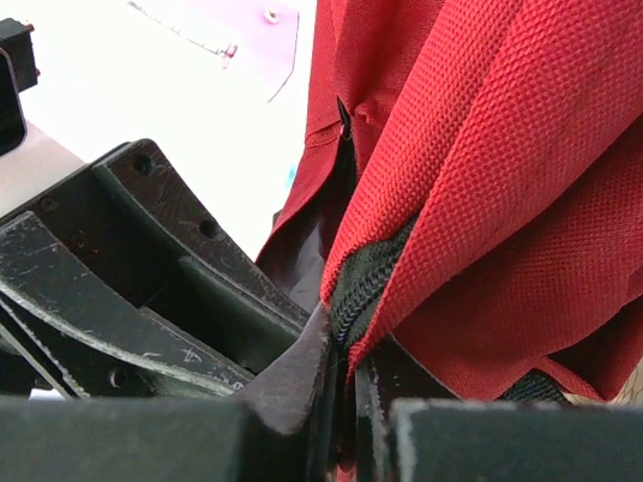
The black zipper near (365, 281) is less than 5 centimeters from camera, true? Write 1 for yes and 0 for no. 0
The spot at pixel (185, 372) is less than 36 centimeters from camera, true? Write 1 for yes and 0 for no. 1
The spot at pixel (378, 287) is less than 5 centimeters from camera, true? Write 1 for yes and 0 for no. 0
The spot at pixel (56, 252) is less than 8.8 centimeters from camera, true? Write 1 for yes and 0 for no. 0
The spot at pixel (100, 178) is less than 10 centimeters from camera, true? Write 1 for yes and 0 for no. 0
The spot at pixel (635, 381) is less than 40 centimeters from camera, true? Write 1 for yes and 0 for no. 1
